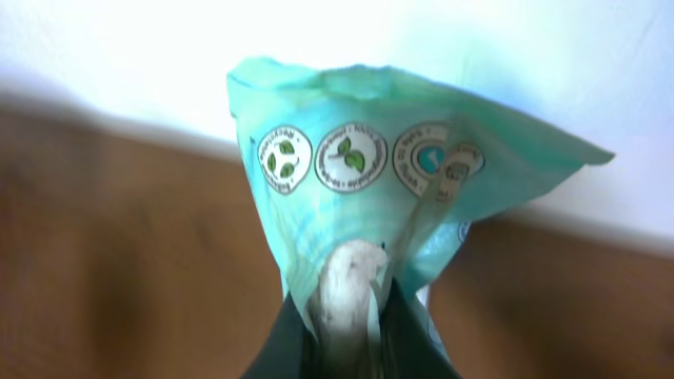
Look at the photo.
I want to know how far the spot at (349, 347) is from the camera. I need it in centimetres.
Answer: 6.4 cm
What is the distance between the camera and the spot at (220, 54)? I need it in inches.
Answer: 11.0 in
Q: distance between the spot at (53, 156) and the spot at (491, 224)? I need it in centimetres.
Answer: 53.4 cm
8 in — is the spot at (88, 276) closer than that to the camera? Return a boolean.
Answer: false
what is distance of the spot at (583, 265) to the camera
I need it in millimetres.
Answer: 314 mm
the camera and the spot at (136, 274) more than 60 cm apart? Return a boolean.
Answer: false
